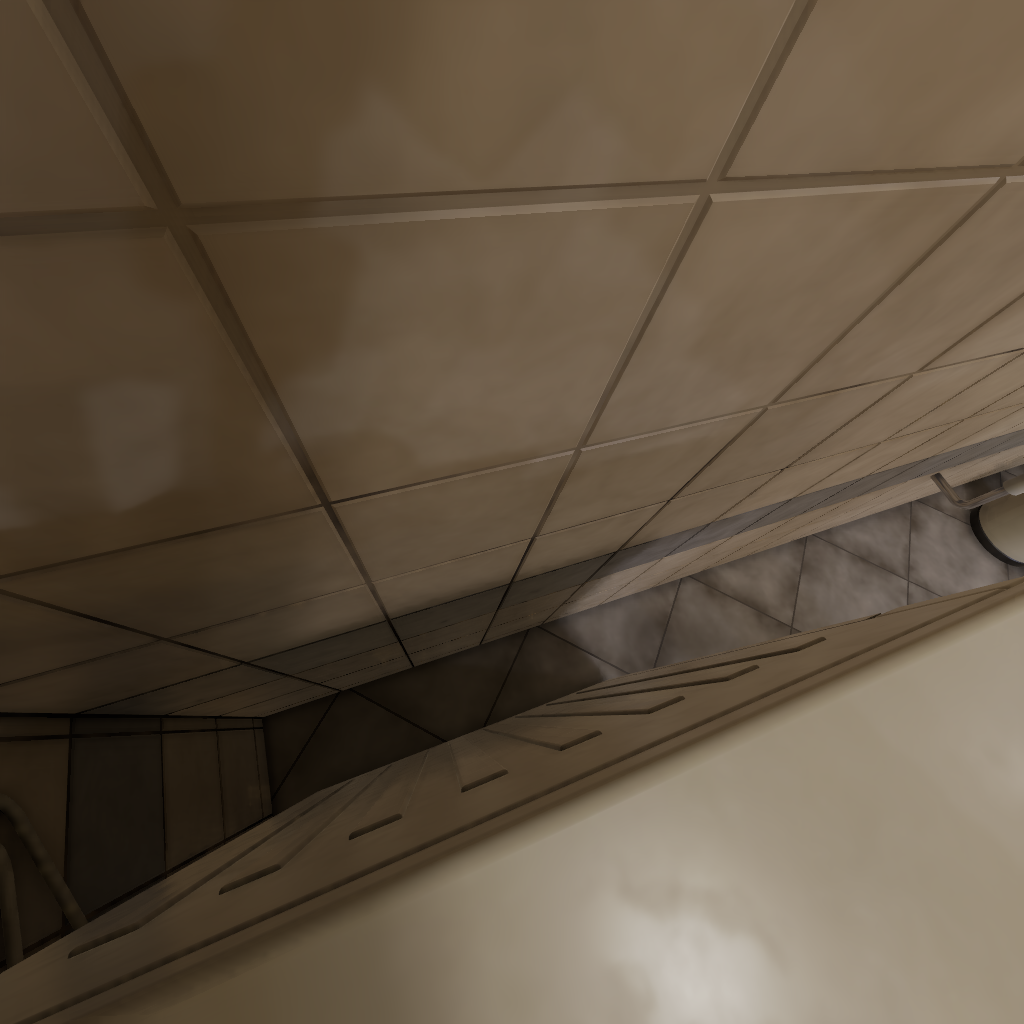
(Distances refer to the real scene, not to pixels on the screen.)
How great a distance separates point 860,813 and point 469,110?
0.885 feet

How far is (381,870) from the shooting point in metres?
0.16

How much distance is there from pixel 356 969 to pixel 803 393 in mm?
385

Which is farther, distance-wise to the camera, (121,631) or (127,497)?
(121,631)

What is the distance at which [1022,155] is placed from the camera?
0.17m

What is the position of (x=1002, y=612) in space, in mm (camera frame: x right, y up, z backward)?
(254, -52, -227)

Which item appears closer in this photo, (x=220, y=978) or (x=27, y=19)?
(x=27, y=19)

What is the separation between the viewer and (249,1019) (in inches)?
5.03

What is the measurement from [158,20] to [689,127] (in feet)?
0.39

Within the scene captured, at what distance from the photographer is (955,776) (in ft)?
0.61

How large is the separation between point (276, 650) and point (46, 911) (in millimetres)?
241

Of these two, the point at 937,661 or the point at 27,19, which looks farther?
the point at 937,661

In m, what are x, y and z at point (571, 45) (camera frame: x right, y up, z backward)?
(0.013, 0.102, -0.096)

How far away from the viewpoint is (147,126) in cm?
8.6

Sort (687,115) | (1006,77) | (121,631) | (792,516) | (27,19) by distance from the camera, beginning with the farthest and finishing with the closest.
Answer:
(792,516) → (121,631) → (1006,77) → (687,115) → (27,19)

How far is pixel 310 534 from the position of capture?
0.26 m

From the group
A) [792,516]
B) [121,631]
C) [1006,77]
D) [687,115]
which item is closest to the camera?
[687,115]

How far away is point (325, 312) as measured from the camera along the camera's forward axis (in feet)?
0.44

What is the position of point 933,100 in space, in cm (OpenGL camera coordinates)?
(13.3, 13.0, -13.8)

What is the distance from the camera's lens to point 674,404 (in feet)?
0.86

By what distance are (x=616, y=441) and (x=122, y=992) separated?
30.7cm

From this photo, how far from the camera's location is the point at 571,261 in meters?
0.15

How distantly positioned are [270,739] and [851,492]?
119.2 centimetres
